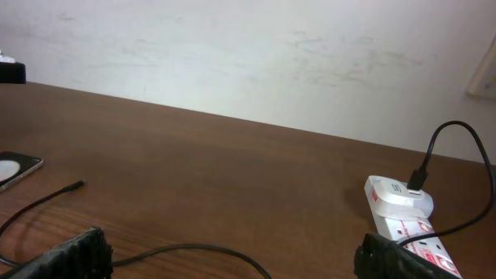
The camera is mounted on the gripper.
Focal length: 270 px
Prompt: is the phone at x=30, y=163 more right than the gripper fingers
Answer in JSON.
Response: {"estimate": false}

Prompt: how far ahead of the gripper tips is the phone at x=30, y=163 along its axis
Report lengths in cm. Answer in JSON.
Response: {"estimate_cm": 27.2}

